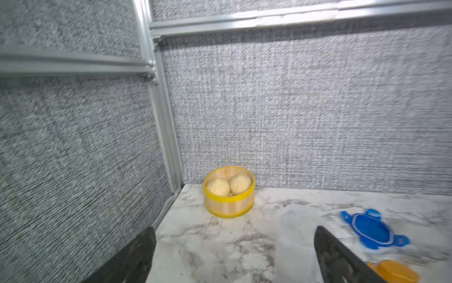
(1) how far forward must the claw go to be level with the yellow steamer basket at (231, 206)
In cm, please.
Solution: 24.0
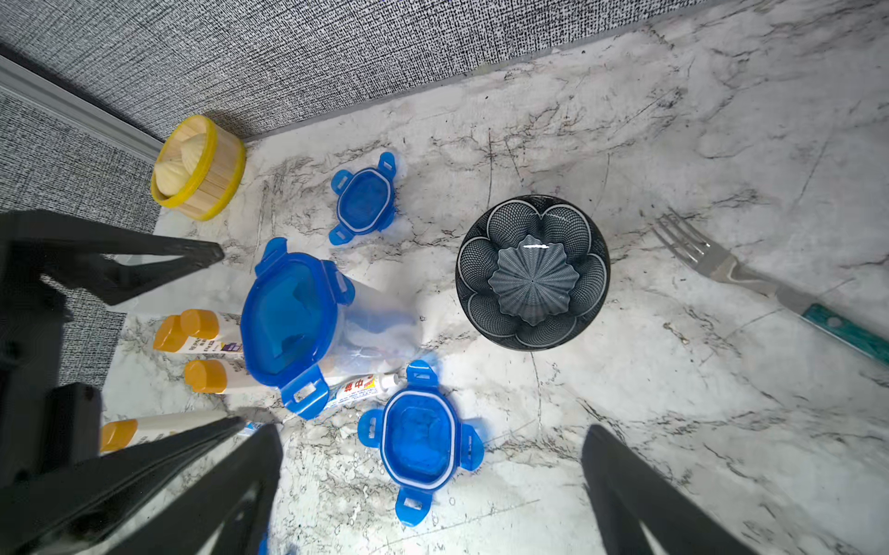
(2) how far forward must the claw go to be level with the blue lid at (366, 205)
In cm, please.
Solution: 33.5
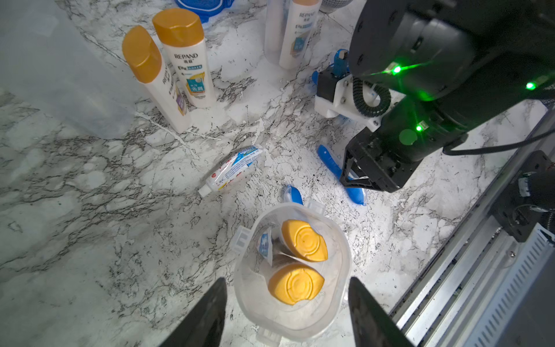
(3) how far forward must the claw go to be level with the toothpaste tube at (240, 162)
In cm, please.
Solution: 17.9
